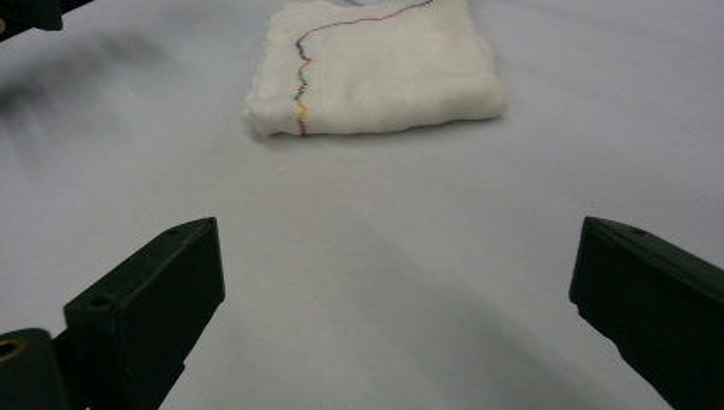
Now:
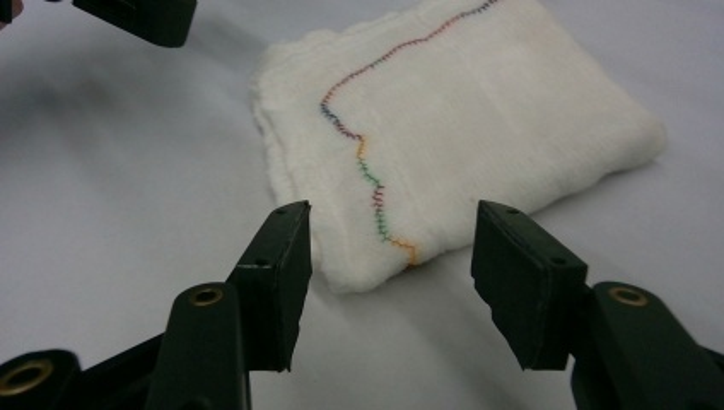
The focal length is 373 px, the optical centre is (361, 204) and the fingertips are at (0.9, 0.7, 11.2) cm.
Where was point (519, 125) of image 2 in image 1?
[406, 72]
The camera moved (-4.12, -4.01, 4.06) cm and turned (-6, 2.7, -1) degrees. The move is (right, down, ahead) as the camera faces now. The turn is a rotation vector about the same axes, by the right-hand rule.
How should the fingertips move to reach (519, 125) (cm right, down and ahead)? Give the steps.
Same point in image 1: (406, 72)
Lens distortion: small
With the camera's turn undone = (406, 72) rotated by (6, -2.7, 1) degrees = (393, 28)
Shift in x = 393 − 519 = -126 px
Pixels from centre = 393 − 361 = 32 px
Depth = (focal length × move right − pixels from centre × move ahead) / shift = (373 × (-4.12) − 32 × 4.06) / (-126) = (-1536.76 − 129.92) / (-126) = -1666.68 / (-126) = 13.2 cm
Right of the camera = (x − centre x) × depth / focal length = (519 − 361) × 13.2 / 373 = 5.6 cm
Down from the camera = (y − centre y) × depth / focal length = (125 − 204) × 13.2 / 373 = -2.8 cm
From the fingertips = (right, down, depth) − fingertips = (5.6, -2.8, 13.2) − (0.9, 0.7, 11.2) = (4.7, -3.5, 2.0) cm
Between the fingers? no
